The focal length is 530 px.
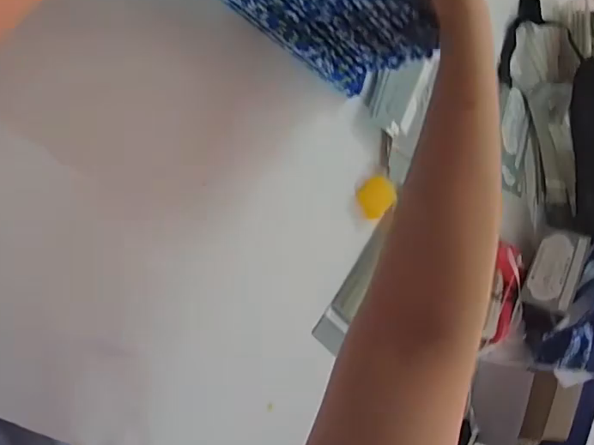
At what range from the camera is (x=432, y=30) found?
0.38 m

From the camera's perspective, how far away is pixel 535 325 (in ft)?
2.31

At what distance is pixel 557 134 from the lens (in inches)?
26.59

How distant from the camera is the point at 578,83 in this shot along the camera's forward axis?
680 millimetres
